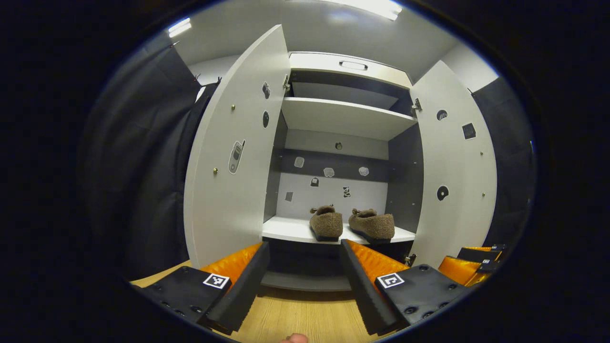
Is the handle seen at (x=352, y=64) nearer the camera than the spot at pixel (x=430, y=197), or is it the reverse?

the spot at pixel (x=430, y=197)

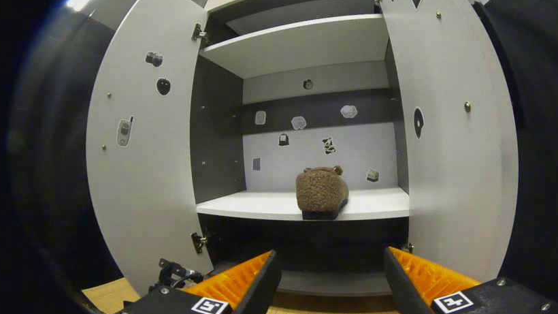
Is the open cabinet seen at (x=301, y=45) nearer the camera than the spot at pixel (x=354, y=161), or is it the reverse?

the open cabinet seen at (x=301, y=45)

